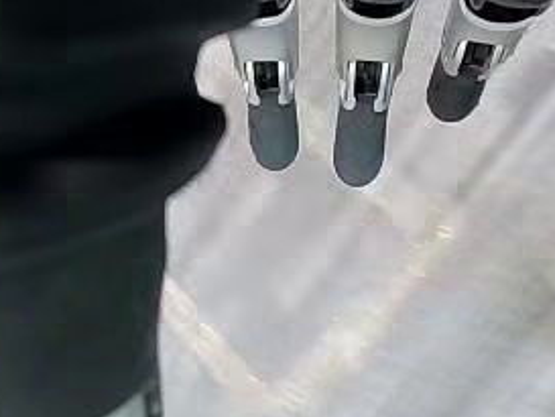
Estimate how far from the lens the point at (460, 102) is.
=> 16.7 centimetres or so.
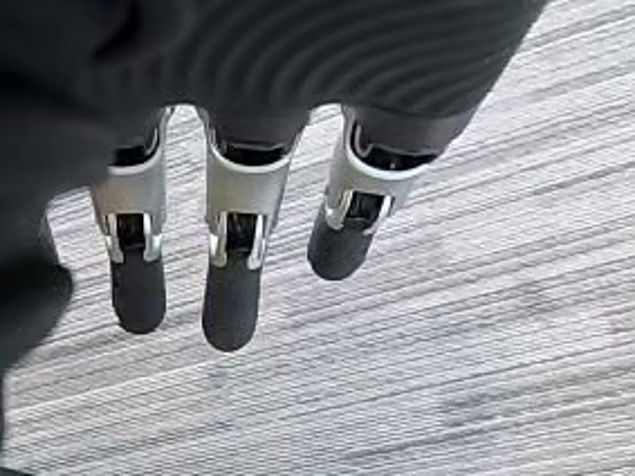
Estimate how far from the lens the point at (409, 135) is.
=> 11.6 centimetres or so.
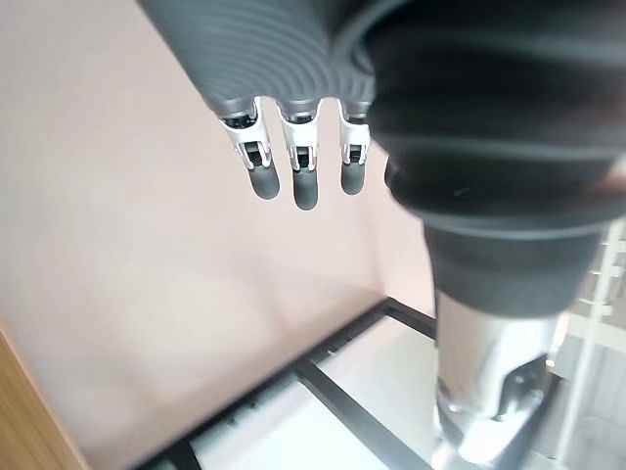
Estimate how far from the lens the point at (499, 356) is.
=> 6.7 centimetres or so.
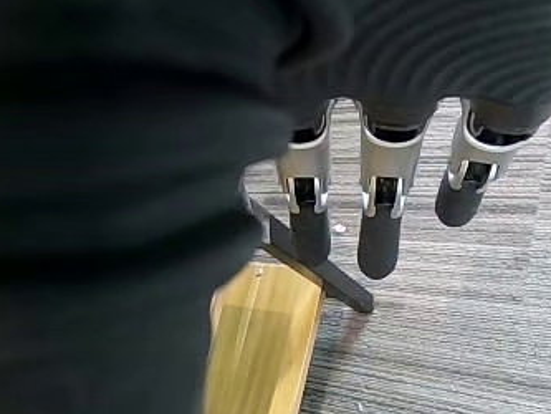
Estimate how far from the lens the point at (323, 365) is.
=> 61.9 centimetres or so.
